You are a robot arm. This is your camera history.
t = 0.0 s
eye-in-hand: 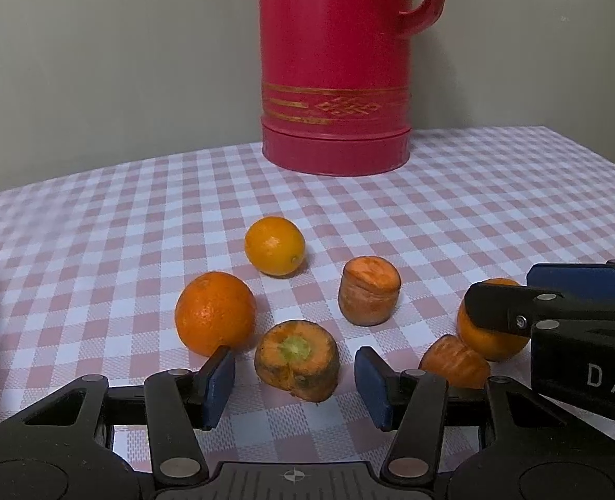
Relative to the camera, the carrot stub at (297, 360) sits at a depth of fifteen centimetres.
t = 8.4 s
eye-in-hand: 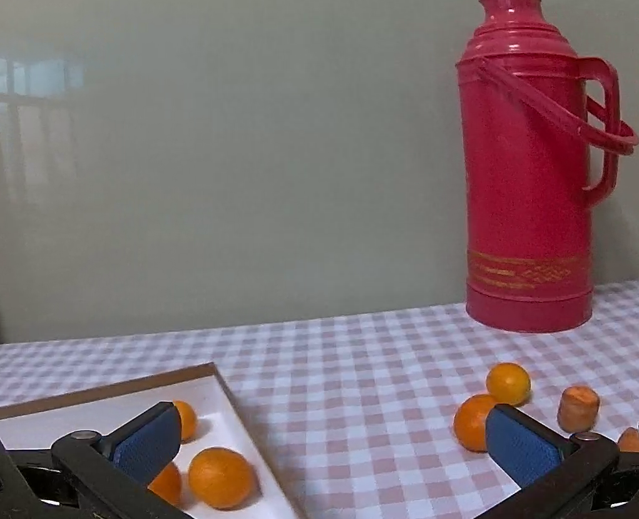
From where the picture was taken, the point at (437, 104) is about fifty-six centimetres away.
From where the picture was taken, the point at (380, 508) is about twenty-four centimetres away.
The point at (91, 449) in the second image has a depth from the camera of nine centimetres.
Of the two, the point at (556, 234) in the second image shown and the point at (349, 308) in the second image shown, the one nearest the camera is the point at (556, 234) in the second image shown.
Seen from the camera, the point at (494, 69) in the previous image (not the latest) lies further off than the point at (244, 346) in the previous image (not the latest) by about thirty-one centimetres.
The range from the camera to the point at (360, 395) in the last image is thirty-eight centimetres.
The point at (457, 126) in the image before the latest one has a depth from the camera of fifty-two centimetres.
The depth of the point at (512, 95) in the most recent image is forty-one centimetres.
